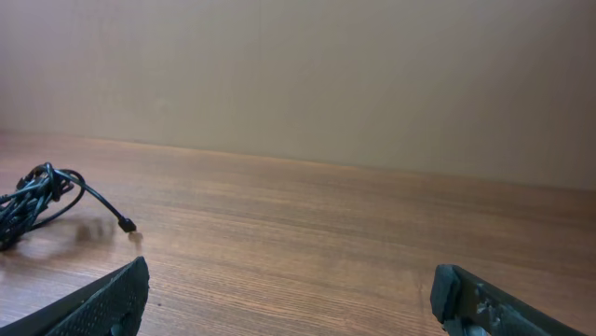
1. How far laterally do the gripper fingers have to travel to be aligned with the small black plug at (125, 223), in m? Use signs: + is right.
-0.230
2. Distance from the jaw tips to the small black plug at (125, 223) along the approach axis, in m?
0.262
